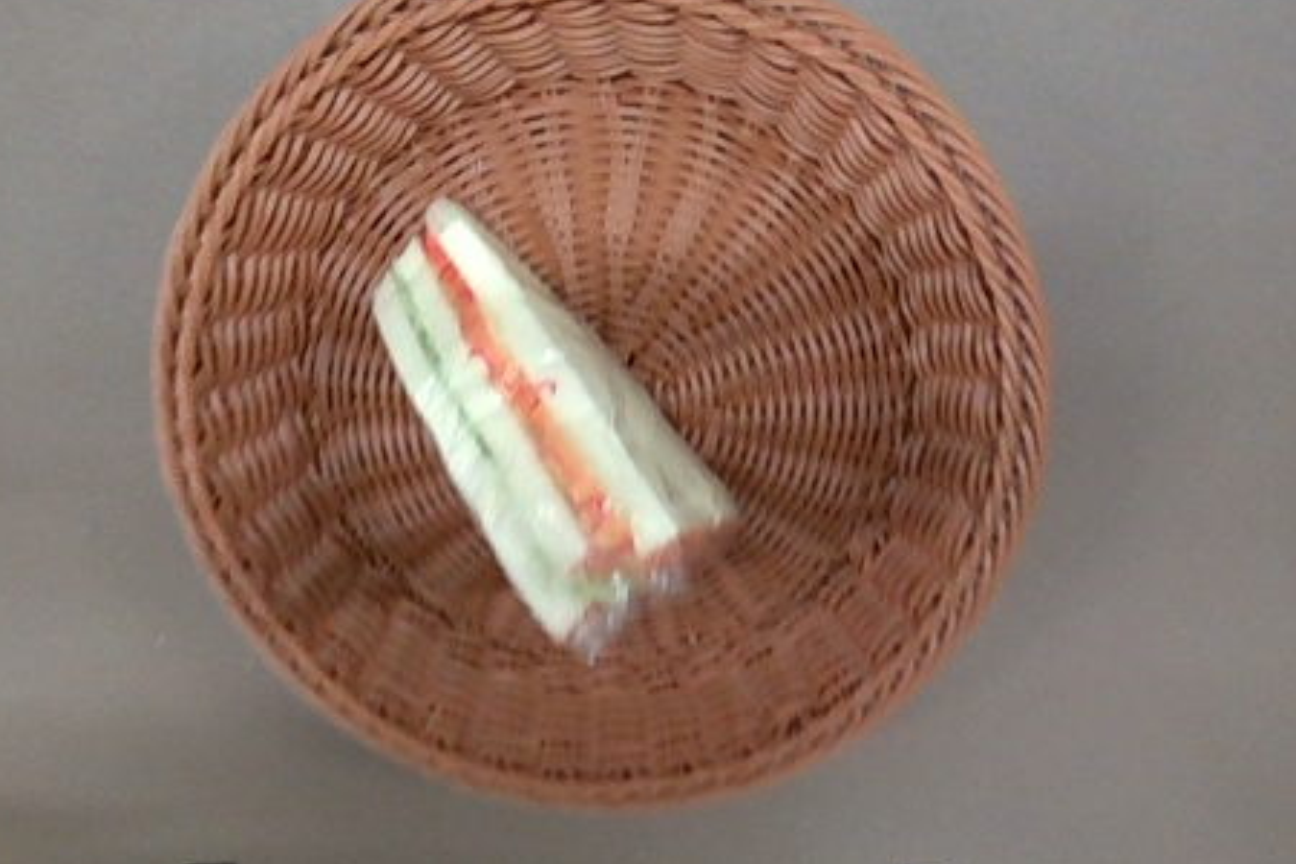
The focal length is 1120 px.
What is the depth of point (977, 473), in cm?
38.1
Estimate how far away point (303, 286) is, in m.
0.388
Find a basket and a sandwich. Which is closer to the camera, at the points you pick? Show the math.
Basket: pixel (885, 252), depth ≈ 38.8 cm
Sandwich: pixel (542, 430), depth ≈ 32.2 cm
Comparison: 32.2 < 38.8
Answer: sandwich
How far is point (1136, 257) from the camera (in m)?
0.403
